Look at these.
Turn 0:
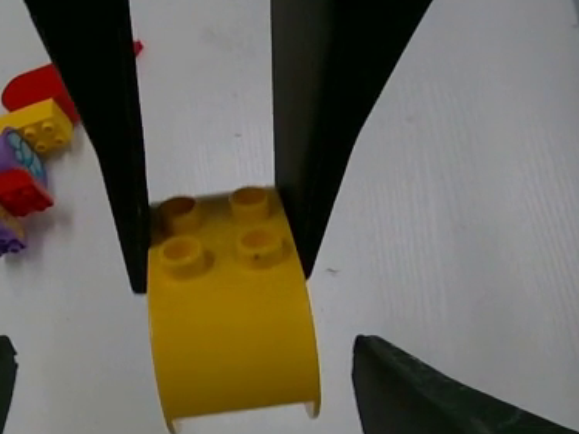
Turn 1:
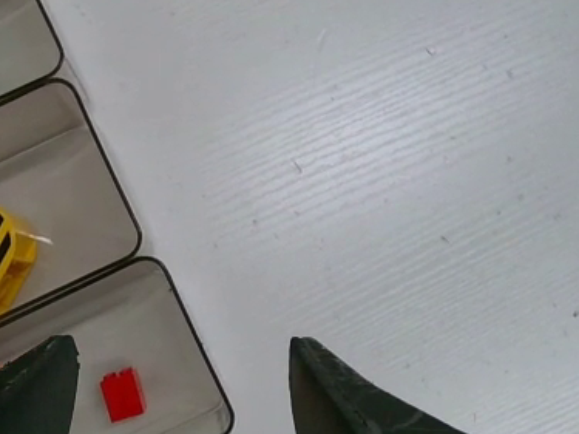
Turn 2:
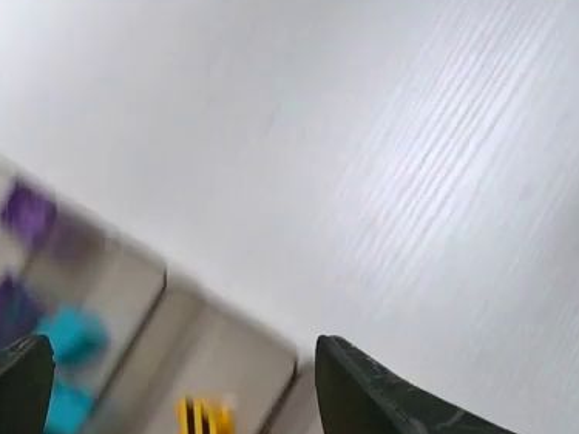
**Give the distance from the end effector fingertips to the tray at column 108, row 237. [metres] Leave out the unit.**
0.248

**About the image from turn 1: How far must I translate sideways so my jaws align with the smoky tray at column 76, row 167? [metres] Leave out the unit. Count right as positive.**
-0.054

